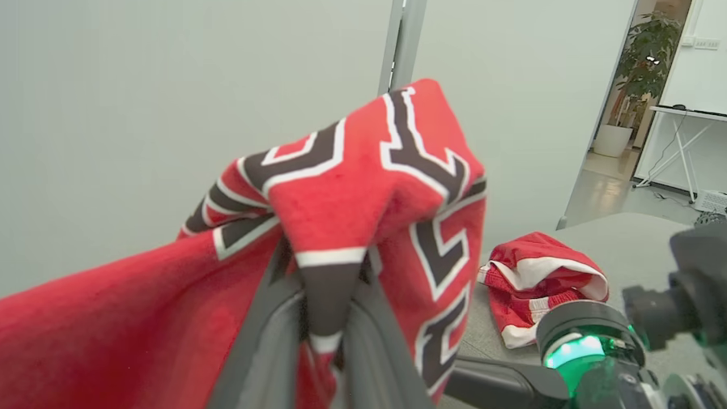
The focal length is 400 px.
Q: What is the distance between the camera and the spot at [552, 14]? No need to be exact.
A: Roughly 105 centimeters from the viewpoint.
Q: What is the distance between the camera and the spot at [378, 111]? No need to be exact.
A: Roughly 10 centimeters from the viewpoint.
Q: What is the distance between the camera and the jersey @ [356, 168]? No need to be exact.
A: Roughly 8 centimeters from the viewpoint.
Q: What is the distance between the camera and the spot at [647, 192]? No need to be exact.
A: Roughly 368 centimeters from the viewpoint.
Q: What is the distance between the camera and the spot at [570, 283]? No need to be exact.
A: Roughly 50 centimeters from the viewpoint.
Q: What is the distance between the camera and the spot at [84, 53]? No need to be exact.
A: Roughly 43 centimeters from the viewpoint.
